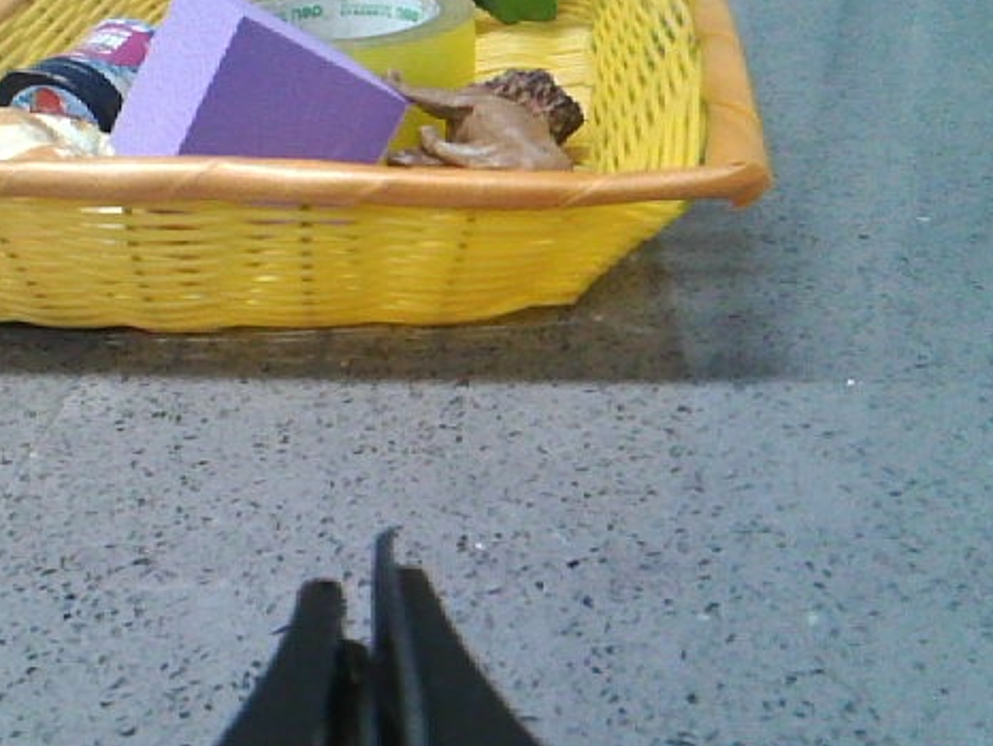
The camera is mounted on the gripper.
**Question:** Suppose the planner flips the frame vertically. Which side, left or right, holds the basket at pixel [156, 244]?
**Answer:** left

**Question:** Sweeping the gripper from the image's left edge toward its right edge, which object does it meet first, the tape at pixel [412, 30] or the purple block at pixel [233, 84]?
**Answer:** the purple block

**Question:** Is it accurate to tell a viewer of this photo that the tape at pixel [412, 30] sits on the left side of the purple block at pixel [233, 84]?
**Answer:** no

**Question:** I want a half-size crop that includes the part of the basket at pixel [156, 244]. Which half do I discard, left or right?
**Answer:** right

